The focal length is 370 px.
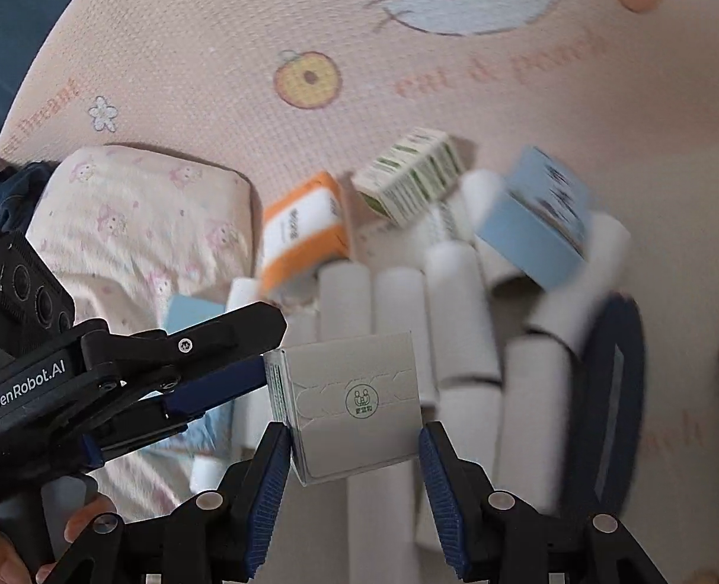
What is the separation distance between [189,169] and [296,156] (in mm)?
129

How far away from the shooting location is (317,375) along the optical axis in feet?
0.36

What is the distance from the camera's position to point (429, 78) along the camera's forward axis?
28.7cm

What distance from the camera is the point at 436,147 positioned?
28.3 cm

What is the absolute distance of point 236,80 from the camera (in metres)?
0.31

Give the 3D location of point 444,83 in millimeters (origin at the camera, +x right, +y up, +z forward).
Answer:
(78, 191, 287)

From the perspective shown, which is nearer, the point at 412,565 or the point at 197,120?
the point at 412,565

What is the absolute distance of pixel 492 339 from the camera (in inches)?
8.71

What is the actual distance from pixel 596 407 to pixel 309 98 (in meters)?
0.34

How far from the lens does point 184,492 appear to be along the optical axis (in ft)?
0.92

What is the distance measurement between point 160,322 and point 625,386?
1.302 ft

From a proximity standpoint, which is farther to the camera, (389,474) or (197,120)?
(197,120)

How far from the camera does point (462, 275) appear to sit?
0.24 meters

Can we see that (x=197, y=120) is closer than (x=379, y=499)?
No

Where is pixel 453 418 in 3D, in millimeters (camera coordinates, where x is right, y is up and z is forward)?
(57, -75, 204)

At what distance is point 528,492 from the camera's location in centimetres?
16.2

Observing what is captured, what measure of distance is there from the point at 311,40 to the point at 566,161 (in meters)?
0.25

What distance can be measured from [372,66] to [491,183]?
0.507ft

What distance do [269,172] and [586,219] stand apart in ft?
1.06

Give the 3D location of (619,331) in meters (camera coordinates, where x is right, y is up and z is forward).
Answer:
(0.141, -0.016, 0.161)

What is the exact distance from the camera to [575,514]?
0.13 metres
